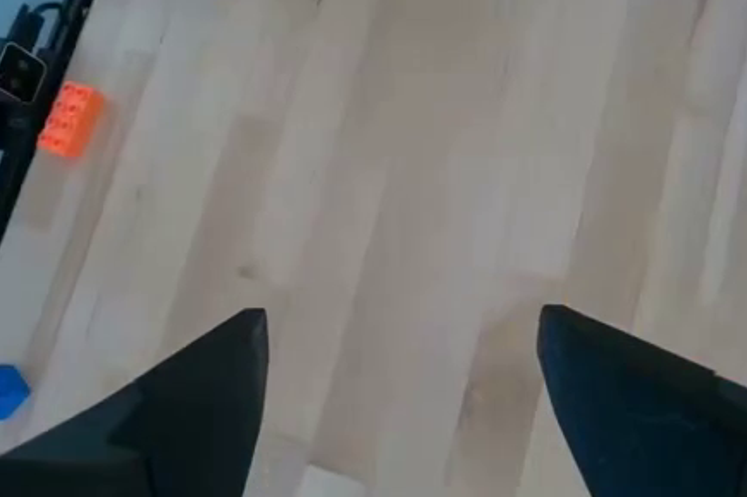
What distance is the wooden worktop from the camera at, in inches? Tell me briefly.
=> About 16.4 inches from the camera.
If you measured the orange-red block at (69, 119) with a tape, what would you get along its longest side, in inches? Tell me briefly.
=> 2.5 inches end to end.
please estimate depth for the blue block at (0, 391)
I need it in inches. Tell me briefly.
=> Depth: 17.4 inches.
